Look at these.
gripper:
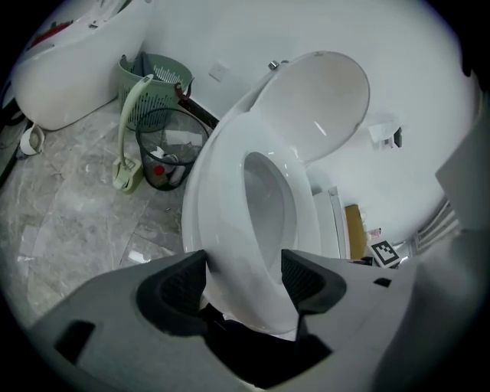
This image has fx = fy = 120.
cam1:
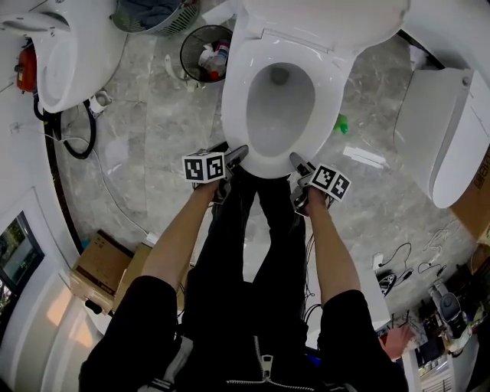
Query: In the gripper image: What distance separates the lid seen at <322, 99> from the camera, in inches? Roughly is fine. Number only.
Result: 11
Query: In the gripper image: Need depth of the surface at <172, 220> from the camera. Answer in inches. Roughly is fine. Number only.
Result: 18
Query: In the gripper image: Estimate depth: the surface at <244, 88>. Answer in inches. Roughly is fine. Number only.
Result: 21
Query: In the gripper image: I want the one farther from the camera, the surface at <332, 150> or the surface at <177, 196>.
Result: surface at <177, 196>
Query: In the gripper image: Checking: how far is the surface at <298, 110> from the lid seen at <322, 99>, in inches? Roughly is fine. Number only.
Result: 4
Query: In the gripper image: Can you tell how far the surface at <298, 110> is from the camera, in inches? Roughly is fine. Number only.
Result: 12
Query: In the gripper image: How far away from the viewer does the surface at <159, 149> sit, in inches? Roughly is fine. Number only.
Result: 17
